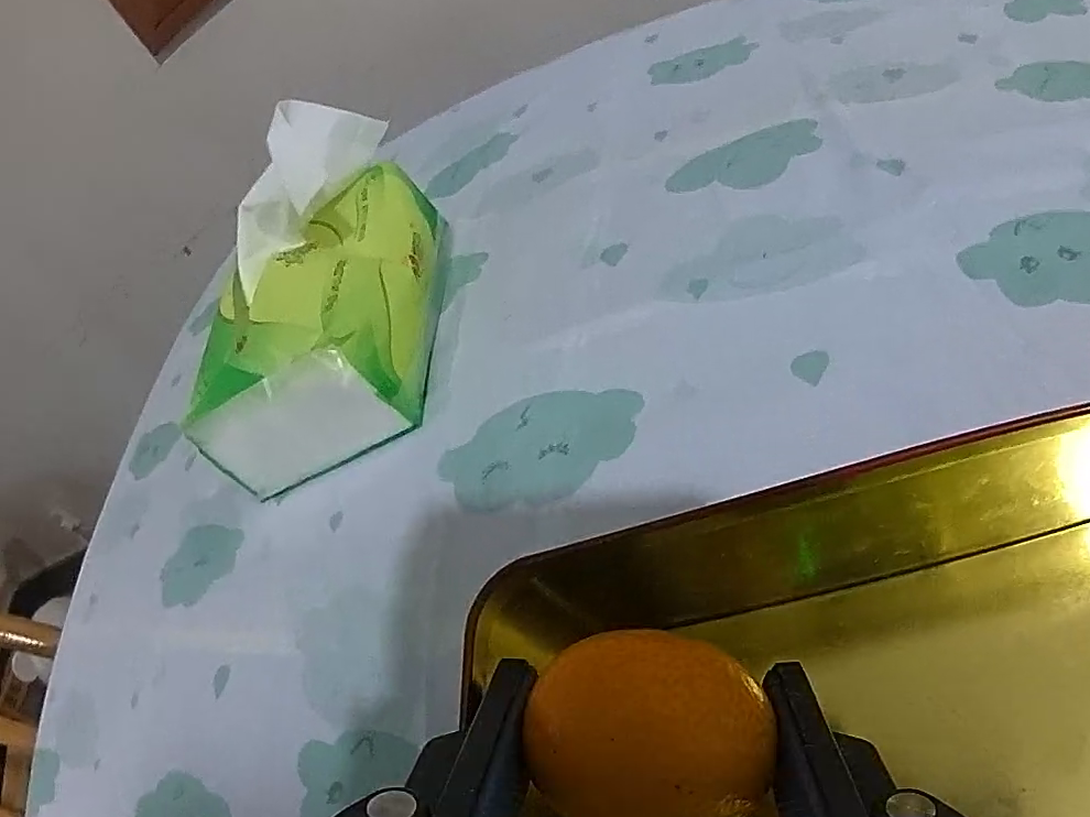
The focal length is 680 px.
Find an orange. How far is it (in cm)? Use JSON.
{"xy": [645, 732], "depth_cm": 9.0}
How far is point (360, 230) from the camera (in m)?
0.25
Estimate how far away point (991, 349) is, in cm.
16.7
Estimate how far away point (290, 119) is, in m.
0.22
